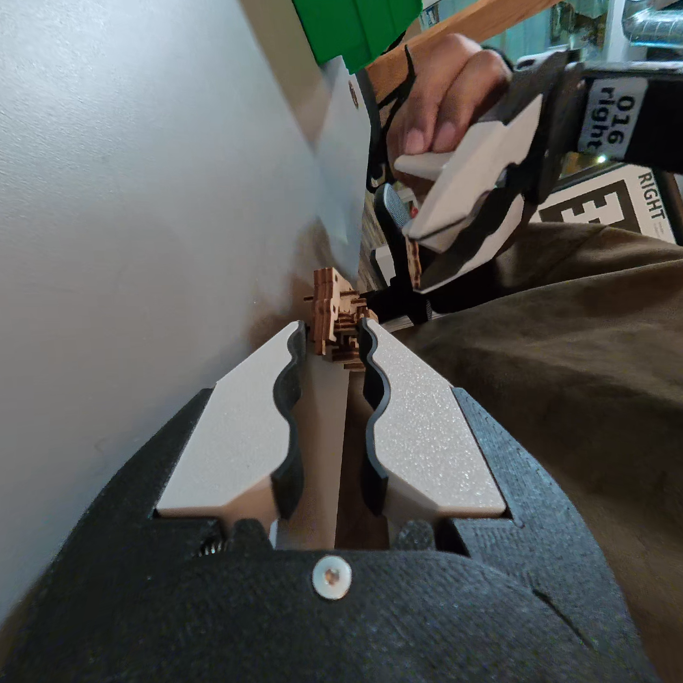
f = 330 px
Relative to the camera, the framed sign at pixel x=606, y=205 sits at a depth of 67.4 cm.
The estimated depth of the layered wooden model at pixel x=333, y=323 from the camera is 14.6 cm.
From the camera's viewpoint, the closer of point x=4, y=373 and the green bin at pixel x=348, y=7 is point x=4, y=373.
